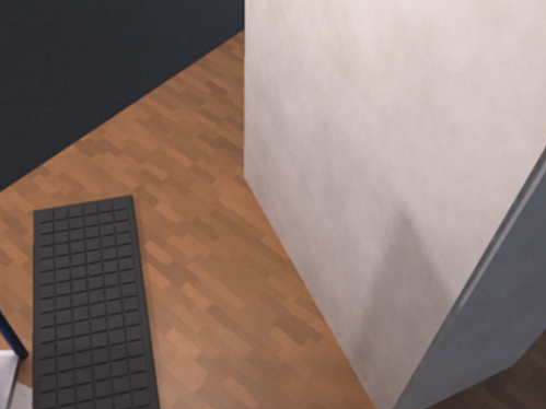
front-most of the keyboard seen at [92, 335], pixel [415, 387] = Pixel [415, 387]
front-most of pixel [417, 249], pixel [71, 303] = Pixel [417, 249]
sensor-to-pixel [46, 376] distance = 63.1 cm
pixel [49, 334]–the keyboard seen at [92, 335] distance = 4.8 cm
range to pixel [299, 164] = 62.1 cm
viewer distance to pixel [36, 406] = 61.5 cm
